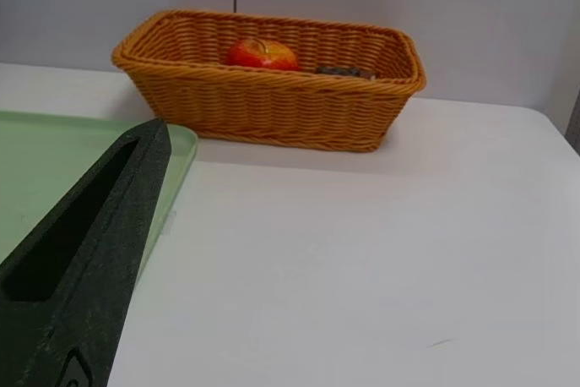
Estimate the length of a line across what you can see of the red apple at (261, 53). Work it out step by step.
Physical span: about 6.7 cm
Endpoints: (229, 50), (296, 57)
Apparent span = sqrt((296 - 229)^2 + (57 - 50)^2) = 67 px
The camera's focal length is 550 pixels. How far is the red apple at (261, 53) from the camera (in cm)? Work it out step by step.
Distance from the camera = focal length * physical span / apparent span = 550 * 6.7 / 67 = 55.0 cm
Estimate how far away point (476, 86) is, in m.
0.69
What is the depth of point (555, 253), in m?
0.43
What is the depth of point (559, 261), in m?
0.42
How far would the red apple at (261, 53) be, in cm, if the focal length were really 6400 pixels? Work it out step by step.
Distance from the camera = focal length * physical span / apparent span = 6400 * 6.7 / 67 = 640.0 cm
